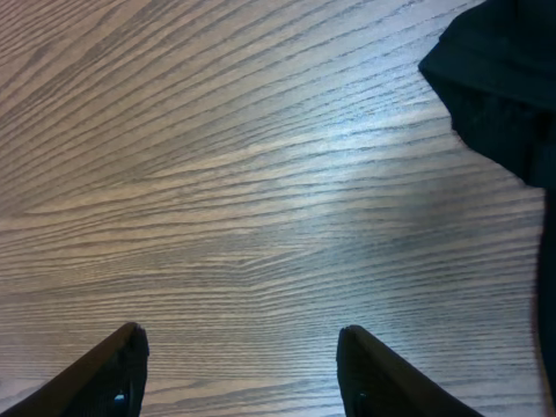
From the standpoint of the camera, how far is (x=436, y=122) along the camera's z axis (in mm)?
209

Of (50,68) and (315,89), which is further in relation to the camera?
(50,68)

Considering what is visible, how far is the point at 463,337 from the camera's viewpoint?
22.6 cm

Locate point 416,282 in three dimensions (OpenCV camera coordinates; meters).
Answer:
(0.080, 0.043, 0.228)

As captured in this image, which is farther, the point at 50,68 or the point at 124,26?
the point at 50,68

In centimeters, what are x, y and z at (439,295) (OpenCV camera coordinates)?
(9.2, 5.0, 22.6)

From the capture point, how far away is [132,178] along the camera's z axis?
0.273 meters

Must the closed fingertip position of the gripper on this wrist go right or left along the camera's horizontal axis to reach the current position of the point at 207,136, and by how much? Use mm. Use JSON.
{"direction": "left", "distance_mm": 38}

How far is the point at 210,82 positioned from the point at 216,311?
160 millimetres

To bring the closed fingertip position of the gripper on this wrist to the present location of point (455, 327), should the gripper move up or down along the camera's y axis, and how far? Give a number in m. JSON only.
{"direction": "down", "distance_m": 0.034}

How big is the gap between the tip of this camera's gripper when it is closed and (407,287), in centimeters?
16.0

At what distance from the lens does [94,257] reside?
0.298m

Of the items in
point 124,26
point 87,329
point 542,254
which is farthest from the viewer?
point 87,329

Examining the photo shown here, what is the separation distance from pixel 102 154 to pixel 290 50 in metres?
0.160

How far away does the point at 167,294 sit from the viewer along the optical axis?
0.283 m

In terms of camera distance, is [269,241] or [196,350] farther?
[196,350]

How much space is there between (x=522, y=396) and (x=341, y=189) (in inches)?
6.03

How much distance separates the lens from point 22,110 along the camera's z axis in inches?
11.50

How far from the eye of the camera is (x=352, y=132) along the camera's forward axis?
22.2 cm

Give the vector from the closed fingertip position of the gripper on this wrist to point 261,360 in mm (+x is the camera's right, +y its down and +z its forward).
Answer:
(-3, 75, 175)

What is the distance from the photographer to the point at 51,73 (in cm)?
27.7

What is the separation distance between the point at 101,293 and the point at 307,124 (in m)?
0.220

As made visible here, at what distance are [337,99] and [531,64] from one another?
3.51 inches

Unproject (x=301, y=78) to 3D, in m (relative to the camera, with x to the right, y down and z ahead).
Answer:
(0.013, -0.077, 0.224)

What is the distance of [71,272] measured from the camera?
0.310 meters

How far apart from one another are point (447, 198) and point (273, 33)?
137 millimetres

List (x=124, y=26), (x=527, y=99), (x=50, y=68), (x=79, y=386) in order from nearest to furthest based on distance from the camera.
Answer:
(x=79, y=386) → (x=527, y=99) → (x=124, y=26) → (x=50, y=68)
